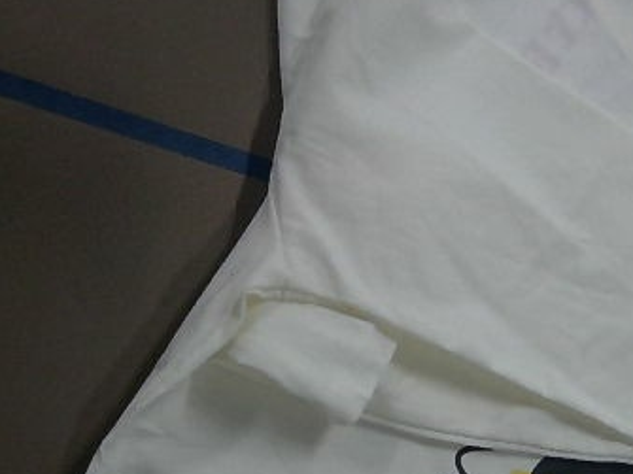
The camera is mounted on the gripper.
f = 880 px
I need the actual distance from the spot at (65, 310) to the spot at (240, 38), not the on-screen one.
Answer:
Straight-line distance, the spot at (65, 310) to the spot at (240, 38): 138mm.
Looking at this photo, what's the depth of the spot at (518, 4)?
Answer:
The photo places the spot at (518, 4) at a depth of 428mm.
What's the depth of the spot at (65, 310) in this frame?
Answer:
The camera sees the spot at (65, 310) at a depth of 351mm.
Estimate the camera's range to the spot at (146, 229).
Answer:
From the look of it, the spot at (146, 229) is 365mm from the camera.
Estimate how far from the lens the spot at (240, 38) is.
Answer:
In this image, the depth of the spot at (240, 38) is roughly 394mm.
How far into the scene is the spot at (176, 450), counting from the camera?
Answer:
The camera's distance to the spot at (176, 450) comes out to 346mm.
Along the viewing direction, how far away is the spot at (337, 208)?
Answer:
The spot at (337, 208) has a depth from the camera of 376mm.
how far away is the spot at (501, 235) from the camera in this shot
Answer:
The depth of the spot at (501, 235) is 390mm.
